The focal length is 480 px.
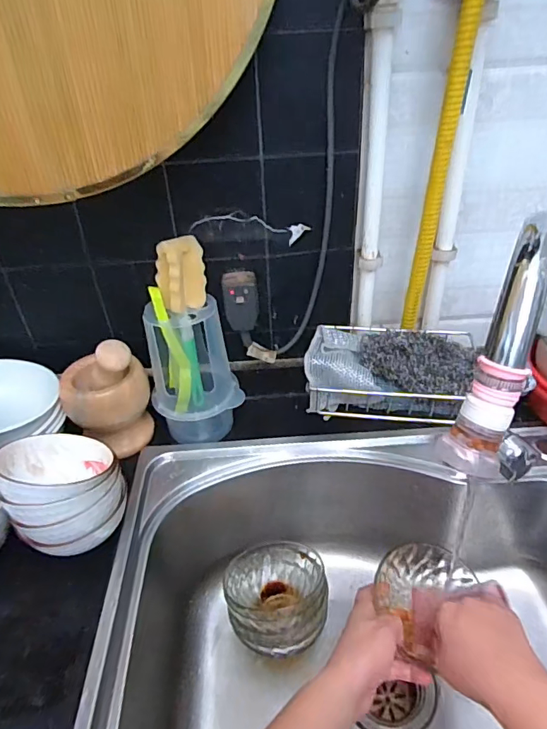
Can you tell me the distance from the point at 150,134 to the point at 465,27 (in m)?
0.286

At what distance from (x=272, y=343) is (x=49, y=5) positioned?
42.8 centimetres

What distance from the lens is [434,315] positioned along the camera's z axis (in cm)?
62.9

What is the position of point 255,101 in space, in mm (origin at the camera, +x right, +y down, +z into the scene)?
(-19, -273, 497)

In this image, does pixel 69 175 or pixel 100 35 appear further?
pixel 69 175

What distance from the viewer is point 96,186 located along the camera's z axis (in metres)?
0.427

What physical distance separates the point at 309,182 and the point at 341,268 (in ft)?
0.375

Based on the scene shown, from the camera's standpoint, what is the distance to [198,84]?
403 mm

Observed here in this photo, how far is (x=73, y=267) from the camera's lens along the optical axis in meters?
0.593

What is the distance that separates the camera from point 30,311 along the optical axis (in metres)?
0.619

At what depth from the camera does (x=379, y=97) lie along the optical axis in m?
0.477

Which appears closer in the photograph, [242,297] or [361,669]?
[361,669]

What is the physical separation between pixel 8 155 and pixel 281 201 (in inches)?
11.15

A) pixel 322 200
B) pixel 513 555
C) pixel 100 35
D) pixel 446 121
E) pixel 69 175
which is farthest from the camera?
pixel 513 555

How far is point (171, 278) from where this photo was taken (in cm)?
52.8

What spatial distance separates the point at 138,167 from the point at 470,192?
0.381 metres

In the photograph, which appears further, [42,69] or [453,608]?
[453,608]

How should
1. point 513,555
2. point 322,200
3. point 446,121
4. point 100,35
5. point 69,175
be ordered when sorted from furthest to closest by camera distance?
point 513,555
point 322,200
point 446,121
point 69,175
point 100,35

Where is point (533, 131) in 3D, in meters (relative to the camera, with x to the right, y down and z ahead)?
(0.286, -0.257, 0.526)

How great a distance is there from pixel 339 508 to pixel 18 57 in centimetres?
62.4

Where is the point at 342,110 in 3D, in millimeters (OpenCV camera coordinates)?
(72, -266, 503)

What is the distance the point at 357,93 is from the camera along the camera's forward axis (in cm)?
49.5

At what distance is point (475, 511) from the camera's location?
61.9 centimetres
